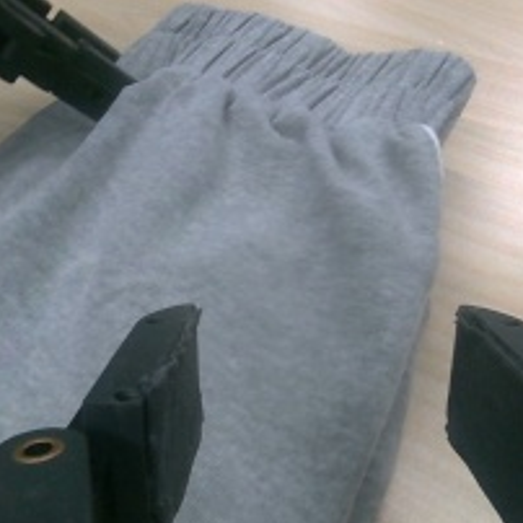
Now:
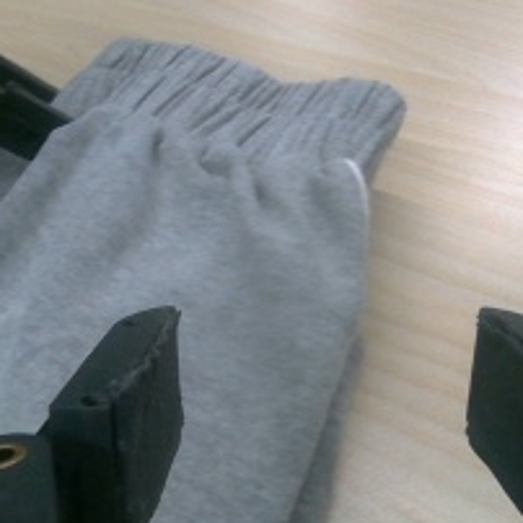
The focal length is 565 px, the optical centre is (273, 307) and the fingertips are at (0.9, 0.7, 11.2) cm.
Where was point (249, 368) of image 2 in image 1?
[329, 317]
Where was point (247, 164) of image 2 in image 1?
[322, 126]
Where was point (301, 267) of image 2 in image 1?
[384, 222]
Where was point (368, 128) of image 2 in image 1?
[441, 97]
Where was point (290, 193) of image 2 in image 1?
[366, 154]
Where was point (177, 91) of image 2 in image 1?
[246, 56]
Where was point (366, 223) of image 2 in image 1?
[442, 186]
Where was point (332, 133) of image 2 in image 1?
[405, 101]
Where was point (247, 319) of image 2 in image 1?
[325, 271]
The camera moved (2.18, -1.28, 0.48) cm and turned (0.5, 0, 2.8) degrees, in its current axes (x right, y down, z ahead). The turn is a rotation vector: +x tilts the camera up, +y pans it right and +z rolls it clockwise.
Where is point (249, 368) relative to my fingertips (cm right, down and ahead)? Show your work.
In image 1: (329, 317)
Lens distortion: small
Corrected for the turn = (329, 317) rotated by (-0.5, 0, -2.8) degrees = (330, 319)
Shift in x = 330 − 249 = 81 px
Pixels from centre = 330 − 273 = 57 px
Depth = (focal length × move right − pixels from centre × move ahead) ÷ shift = (565 × 2.18 − 57 × 0.48) ÷ 81 = (1231.7 − 27.36) ÷ 81 = 1204.34 ÷ 81 = 14.9 cm
Right of the camera = (x − centre x) × depth ÷ focal length = (249 − 273) × 14.9 ÷ 565 = -0.6 cm
Down from the camera = (y − centre y) × depth ÷ focal length = (368 − 307) × 14.9 ÷ 565 = 1.6 cm
From the fingertips = (right, down, depth) − fingertips = (-0.6, 1.6, 14.9) − (0.9, 0.7, 11.2) = (-1.5, 0.9, 3.7) cm
Would the fingertips close on that exact spot? no
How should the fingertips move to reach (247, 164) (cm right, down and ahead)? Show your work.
In image 1: (322, 126)
Lens distortion: small
Corrected for the turn = (322, 126) rotated by (-0.5, 0, -2.8) degrees = (313, 129)
Shift in x = 313 − 247 = 66 px
Pixels from centre = 313 − 273 = 40 px
Depth = (focal length × move right − pixels from centre × move ahead) ÷ shift = (565 × 2.18 − 40 × 0.48) ÷ 66 = (1231.7 − 19.2) ÷ 66 = 1212.5 ÷ 66 = 18.4 cm
Right of the camera = (x − centre x) × depth ÷ focal length = (247 − 273) × 18.4 ÷ 565 = -0.8 cm
Down from the camera = (y − centre y) × depth ÷ focal length = (164 − 307) × 18.4 ÷ 565 = -4.7 cm
From the fingertips = (right, down, depth) − fingertips = (-0.8, -4.7, 18.4) − (0.9, 0.7, 11.2) = (-1.7, -5.4, 7.2) cm
Would the fingertips close on that exact spot? no
